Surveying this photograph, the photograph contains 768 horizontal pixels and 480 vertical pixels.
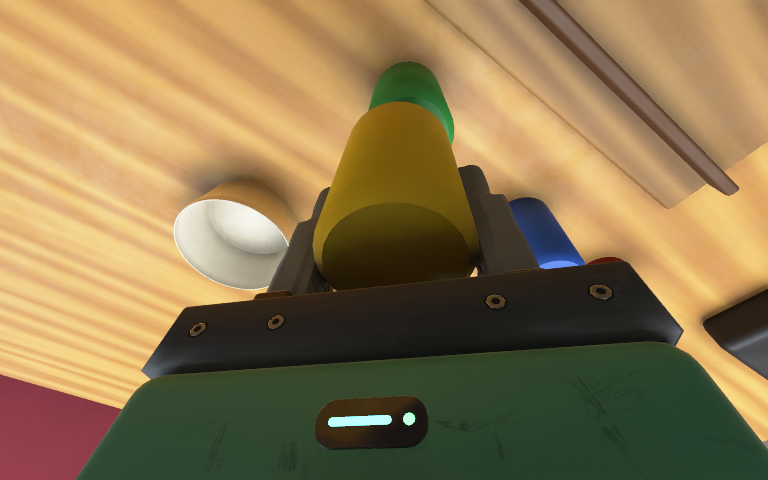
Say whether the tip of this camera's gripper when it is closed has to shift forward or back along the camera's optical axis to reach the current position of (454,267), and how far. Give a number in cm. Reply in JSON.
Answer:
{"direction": "back", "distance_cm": 5.6}

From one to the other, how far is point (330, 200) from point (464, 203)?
1.68 inches

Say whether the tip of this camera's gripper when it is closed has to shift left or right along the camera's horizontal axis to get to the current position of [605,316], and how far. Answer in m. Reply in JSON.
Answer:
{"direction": "right", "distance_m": 0.034}

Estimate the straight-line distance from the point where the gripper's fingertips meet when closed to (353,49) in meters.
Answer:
0.15

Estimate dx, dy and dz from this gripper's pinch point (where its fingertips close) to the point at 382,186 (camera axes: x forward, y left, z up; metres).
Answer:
(-0.068, 0.009, -0.007)

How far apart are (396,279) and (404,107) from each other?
3.43 inches

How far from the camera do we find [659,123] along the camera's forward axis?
24.4cm

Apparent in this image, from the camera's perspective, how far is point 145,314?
1.497ft

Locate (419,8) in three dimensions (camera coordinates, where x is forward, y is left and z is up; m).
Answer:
(0.235, -0.025, 0.165)

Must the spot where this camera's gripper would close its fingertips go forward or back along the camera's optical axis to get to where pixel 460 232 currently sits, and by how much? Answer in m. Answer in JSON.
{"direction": "back", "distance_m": 0.064}

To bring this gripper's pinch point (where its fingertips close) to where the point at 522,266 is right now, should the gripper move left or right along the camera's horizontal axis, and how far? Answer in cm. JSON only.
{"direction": "right", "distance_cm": 3.1}

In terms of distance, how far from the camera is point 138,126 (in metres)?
0.29

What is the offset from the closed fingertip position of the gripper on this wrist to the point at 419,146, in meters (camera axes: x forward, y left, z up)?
(-0.044, -0.005, 0.011)

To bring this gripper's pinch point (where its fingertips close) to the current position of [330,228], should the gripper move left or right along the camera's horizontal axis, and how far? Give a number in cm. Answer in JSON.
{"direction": "left", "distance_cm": 2.4}

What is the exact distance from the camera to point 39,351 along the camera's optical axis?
20.63 inches

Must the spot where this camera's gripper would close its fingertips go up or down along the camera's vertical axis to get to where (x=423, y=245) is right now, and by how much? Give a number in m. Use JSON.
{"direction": "down", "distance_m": 0.024}

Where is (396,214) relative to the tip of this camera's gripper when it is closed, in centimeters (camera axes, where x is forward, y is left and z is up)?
(-6.7, 0.5, -1.5)

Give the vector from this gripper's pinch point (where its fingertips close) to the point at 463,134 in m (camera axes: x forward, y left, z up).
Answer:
(0.124, -0.061, 0.069)

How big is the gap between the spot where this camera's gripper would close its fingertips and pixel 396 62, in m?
0.15
